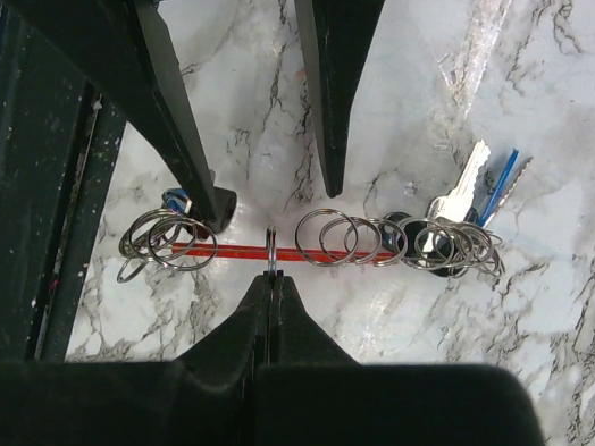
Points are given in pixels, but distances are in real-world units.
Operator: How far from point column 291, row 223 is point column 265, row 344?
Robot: about 0.163 m
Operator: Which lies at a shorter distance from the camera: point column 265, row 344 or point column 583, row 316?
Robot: point column 265, row 344
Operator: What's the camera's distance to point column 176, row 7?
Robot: about 0.246 m
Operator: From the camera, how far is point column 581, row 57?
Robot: about 0.218 m
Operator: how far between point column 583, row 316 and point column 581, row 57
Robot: about 0.132 m
